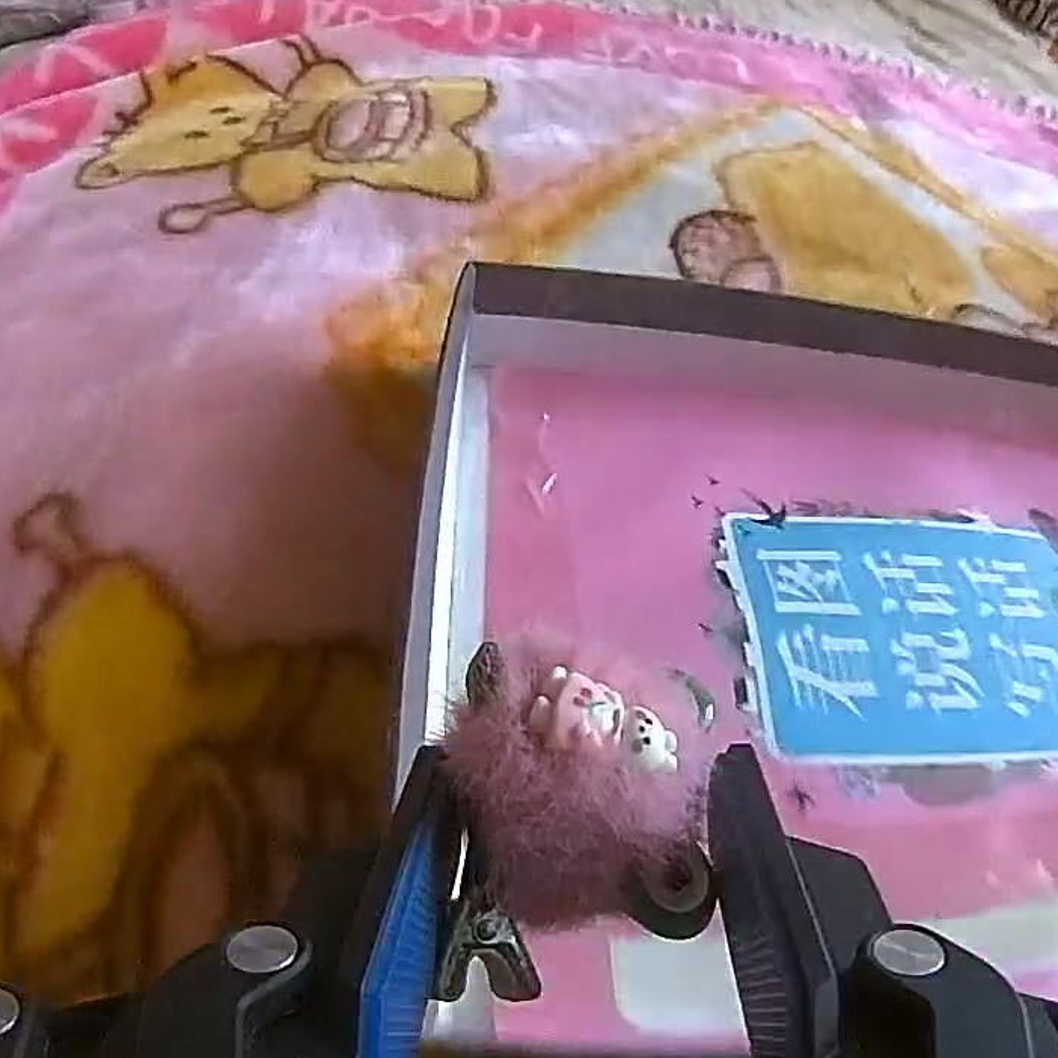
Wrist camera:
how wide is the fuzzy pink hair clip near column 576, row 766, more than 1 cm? Yes.
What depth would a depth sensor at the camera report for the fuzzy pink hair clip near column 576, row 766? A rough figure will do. 10 cm.
